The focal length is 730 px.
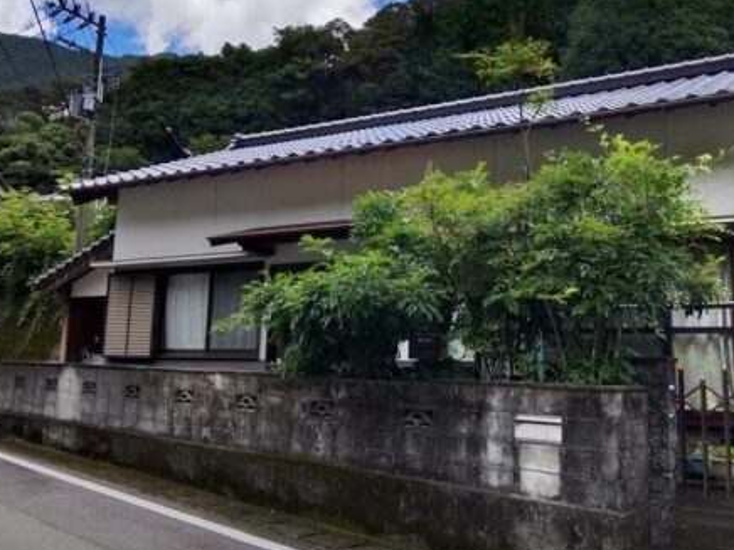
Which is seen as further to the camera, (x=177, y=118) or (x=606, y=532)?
(x=177, y=118)

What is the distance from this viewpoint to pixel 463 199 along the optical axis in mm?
6199

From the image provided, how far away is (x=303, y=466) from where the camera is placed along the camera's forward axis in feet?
23.0

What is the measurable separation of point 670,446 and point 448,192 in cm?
277

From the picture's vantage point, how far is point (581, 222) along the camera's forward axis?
18.1ft

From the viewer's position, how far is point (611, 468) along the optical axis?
4891 millimetres

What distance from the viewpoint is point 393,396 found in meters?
6.41

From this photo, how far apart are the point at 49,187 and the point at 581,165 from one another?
39.6 metres

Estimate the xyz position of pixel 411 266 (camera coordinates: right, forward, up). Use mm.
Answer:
(406, 6405, 75)

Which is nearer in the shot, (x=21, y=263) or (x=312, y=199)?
(x=312, y=199)

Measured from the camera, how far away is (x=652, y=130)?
8617 millimetres

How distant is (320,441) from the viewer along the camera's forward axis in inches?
274

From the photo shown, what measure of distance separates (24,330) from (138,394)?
1441cm

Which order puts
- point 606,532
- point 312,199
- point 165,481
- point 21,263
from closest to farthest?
point 606,532, point 165,481, point 312,199, point 21,263

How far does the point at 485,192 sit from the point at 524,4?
37.0 m

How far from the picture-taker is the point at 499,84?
8450 mm

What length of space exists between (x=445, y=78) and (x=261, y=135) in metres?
23.5

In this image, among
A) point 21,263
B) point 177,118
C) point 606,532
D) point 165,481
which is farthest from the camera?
point 177,118

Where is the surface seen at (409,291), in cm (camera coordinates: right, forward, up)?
(37, 611, -14)

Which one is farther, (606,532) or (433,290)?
(433,290)

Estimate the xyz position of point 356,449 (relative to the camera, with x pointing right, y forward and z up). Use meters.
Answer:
(-0.08, 6.63, -1.57)

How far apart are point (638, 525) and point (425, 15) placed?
4188 cm

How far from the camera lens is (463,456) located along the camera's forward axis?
582 centimetres
